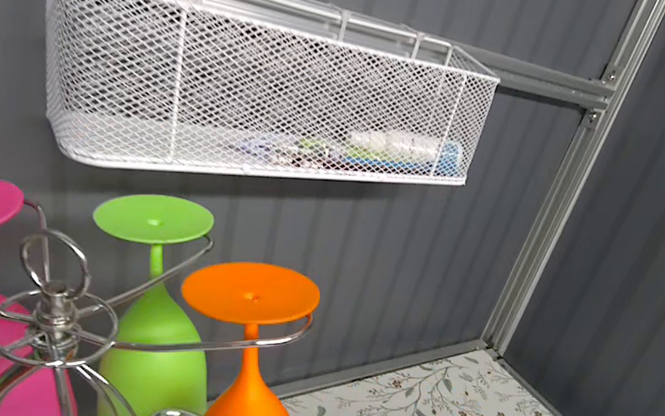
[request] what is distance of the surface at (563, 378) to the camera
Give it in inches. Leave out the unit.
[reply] 34.8
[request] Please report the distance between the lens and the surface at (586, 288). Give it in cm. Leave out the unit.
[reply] 85.4
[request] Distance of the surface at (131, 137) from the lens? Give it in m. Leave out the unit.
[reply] 0.360
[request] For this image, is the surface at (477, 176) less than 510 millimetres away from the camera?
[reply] No.
